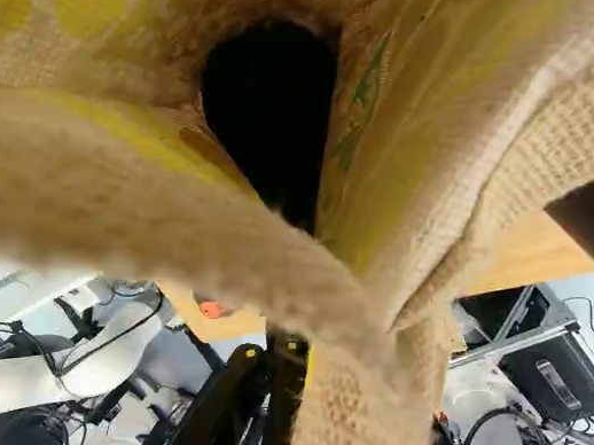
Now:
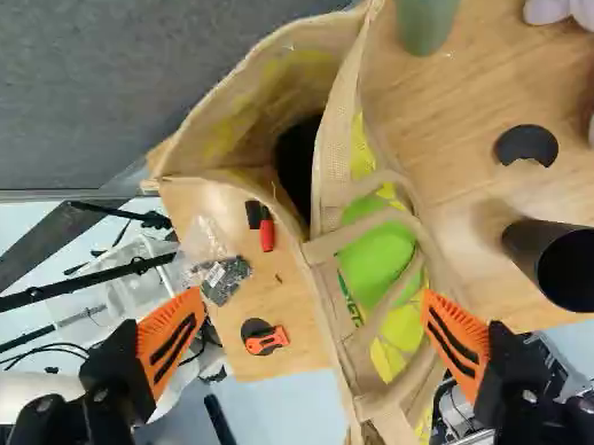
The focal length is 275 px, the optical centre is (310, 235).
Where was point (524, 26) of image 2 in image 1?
out of view
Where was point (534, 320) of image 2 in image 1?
[546, 274]
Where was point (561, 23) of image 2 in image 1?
out of view
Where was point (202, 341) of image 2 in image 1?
[158, 295]
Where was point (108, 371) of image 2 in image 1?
on the gripper
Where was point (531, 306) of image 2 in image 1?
[545, 258]
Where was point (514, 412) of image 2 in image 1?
on the gripper
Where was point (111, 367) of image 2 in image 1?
on the gripper
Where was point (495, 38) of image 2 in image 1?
out of view
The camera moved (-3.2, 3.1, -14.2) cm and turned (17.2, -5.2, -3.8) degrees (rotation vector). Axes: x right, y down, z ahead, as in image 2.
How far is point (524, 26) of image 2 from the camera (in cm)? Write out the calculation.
Match in image 1: out of view, so can't triangulate
Estimated depth ≈ 37.2 cm
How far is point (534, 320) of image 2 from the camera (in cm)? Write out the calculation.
Match in image 1: (546, 274)
Lens distortion: small
Without the rotation = (546, 274) rotated by (-17.2, 5.2, 3.8) degrees = (617, 394)
Parallax in x = 617 - 534 = 83 px
Pixels from centre = 617 - 310 = 307 px
Depth = (focal length * move right - pixels from centre * move ahead) / parallax = (275 * (-3.2) - 307 * (-14.2)) / 83 = (-880 - (-4359.4)) / 83 = 3479.4 / 83 = 41.9 cm
